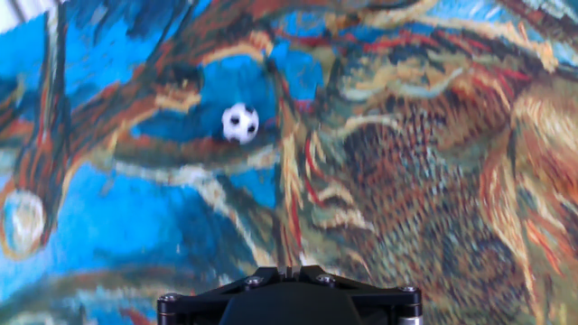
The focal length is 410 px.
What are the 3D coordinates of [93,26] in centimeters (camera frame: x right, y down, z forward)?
(-20.0, -14.2, 41.1)

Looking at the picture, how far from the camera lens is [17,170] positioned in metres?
0.41

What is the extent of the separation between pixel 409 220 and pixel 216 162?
206 mm

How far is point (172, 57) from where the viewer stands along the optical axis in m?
0.41

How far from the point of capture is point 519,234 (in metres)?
0.42

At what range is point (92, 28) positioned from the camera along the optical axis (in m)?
0.41

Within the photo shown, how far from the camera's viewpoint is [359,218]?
0.42 metres

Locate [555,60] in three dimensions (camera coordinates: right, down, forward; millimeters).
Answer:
(264, -108, 410)

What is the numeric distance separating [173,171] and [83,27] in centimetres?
16.9

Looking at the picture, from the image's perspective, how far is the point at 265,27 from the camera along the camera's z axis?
0.41 meters

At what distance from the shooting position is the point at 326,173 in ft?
1.36

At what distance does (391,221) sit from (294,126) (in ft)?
0.45

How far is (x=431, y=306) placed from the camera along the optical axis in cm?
41.8

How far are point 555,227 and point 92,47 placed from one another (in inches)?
19.78

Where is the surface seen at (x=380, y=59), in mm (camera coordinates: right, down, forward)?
(88, -110, 411)

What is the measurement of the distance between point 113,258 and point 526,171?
0.43m

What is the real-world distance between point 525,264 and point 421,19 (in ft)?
0.89

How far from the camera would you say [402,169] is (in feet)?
1.36
